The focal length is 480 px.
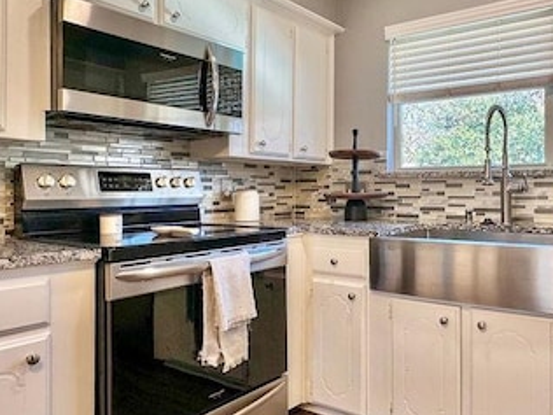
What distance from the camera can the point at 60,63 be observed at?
6.13 ft

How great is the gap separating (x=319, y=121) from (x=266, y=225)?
91 cm

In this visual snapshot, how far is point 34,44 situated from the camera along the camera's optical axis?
1.86 metres

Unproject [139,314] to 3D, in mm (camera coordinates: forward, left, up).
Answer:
(1740, 422, -343)

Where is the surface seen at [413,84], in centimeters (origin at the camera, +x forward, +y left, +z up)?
(281, -85, 75)

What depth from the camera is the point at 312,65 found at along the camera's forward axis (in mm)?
2995

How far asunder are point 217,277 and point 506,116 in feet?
5.55

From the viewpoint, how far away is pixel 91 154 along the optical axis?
2288mm

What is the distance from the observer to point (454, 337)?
1.90 metres

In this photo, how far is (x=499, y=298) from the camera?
174cm

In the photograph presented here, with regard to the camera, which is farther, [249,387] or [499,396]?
[249,387]

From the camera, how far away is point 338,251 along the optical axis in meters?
2.30

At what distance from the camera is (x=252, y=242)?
2.11m

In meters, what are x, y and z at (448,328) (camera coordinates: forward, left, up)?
(1.91, -0.71, -0.49)

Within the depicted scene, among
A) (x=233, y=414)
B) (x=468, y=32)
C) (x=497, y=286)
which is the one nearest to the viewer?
(x=497, y=286)

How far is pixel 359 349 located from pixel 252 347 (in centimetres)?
48

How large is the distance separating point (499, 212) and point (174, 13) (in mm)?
1855

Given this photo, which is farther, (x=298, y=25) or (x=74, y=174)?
(x=298, y=25)

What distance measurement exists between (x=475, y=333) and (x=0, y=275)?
1.58m

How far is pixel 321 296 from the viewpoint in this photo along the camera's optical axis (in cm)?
238

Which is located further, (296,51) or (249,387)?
(296,51)

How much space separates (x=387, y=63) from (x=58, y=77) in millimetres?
1842

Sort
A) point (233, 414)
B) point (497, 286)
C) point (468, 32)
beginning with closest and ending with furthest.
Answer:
point (497, 286) → point (233, 414) → point (468, 32)
